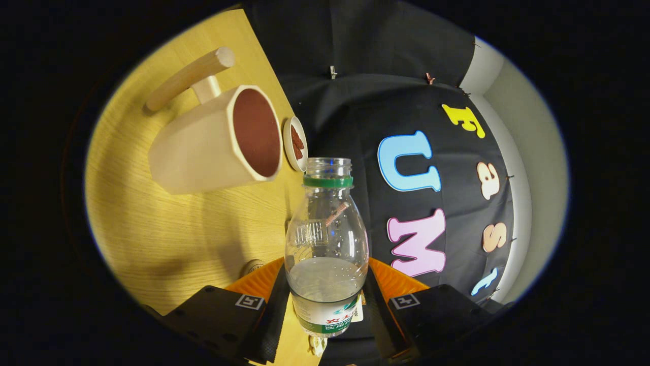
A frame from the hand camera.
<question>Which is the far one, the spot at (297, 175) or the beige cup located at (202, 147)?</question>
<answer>The spot at (297, 175)</answer>
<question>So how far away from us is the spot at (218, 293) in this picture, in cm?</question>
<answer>6.1 centimeters</answer>
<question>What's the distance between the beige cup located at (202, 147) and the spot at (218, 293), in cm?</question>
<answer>9.5 centimeters</answer>
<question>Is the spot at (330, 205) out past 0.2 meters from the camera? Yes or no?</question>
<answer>No</answer>
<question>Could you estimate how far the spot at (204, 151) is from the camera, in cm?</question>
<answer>7.0 centimeters</answer>
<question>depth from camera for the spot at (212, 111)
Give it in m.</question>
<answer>0.061 meters</answer>
